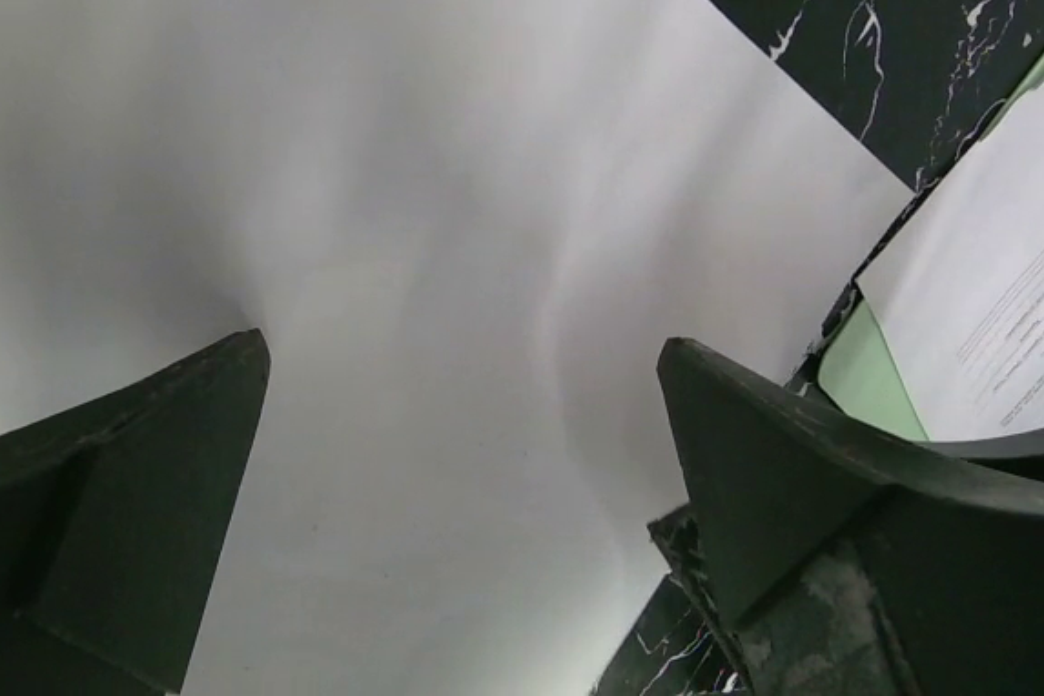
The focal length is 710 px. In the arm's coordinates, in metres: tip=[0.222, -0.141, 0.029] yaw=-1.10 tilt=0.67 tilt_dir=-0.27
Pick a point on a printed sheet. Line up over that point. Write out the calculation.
Printed sheet: at (973, 297)
Going straight down, the gripper lands at: (415, 315)
Gap right in the picture ≈ 0.248 m
Gap up in the picture ≈ -0.046 m, ignoring height (the point only appears above the landing spot because of the viewpoint)
Picture right, in the arm's axes = (cos(yaw), sin(yaw)) = (cos(-1.10), sin(-1.10)) = (0.454, -0.891)
Picture up, in the arm's axes = (-sin(yaw), cos(yaw)) = (0.891, 0.454)
Move = gap right · picture right + gap up · picture up = 0.248 · (0.454, -0.891) + (-0.046) · (0.891, 0.454) = (0.072, -0.242) m
New position = tip + move = (0.222, -0.141) + (0.072, -0.242) = (0.294, -0.383) m
Distance to move = √(0.072² + (-0.242)²) = 0.252 m
Lined up to begin with (within 0.02 m)? 0.252 ≥ 0.02, so no
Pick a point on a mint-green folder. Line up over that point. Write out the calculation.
Mint-green folder: at (875, 368)
Going straight down, the gripper lands at: (415, 315)
Gap right in the picture ≈ 0.193 m
Gap up in the picture ≈ -0.064 m
Picture right, in the arm's axes = (cos(yaw), sin(yaw)) = (cos(-1.10), sin(-1.10)) = (0.454, -0.891)
Picture up, in the arm's axes = (-sin(yaw), cos(yaw)) = (0.891, 0.454)
Move = gap right · picture right + gap up · picture up = 0.193 · (0.454, -0.891) + (-0.064) · (0.891, 0.454) = (0.031, -0.201) m
New position = tip + move = (0.222, -0.141) + (0.031, -0.201) = (0.253, -0.342) m
Distance to move = √(0.031² + (-0.201)²) = 0.203 m
Lined up to begin with (within 0.02 m)? 0.203 ≥ 0.02, so no
